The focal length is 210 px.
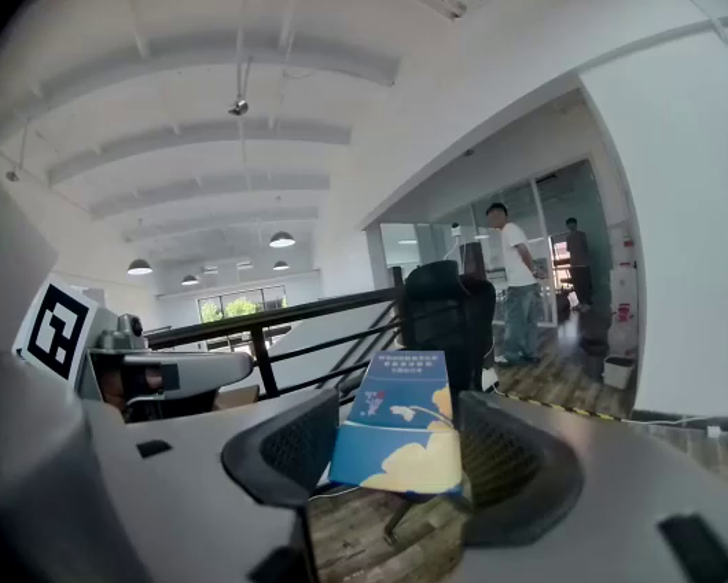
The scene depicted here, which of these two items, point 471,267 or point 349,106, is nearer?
point 471,267

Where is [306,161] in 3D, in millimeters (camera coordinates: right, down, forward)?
(-1239, -2647, 3903)

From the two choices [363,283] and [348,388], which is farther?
[363,283]

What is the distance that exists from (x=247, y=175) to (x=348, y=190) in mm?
2054

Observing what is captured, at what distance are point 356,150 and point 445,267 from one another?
3.302m

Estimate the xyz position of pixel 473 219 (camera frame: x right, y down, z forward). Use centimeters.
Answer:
(213.5, -145.7, 365.4)

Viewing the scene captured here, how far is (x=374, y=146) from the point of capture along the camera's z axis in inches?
104.14

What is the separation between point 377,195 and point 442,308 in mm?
2417

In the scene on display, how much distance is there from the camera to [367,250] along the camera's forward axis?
4.034 meters

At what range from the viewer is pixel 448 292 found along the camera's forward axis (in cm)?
86.5

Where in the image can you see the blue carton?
(401,428)

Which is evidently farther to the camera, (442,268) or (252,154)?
(252,154)

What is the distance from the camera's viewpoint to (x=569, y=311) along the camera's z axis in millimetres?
2942

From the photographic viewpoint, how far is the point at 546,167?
6.646ft

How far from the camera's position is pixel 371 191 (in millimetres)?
2953

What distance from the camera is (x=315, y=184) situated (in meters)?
4.593

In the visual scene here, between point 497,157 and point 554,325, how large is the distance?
9.575ft

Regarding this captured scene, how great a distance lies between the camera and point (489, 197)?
3186 millimetres
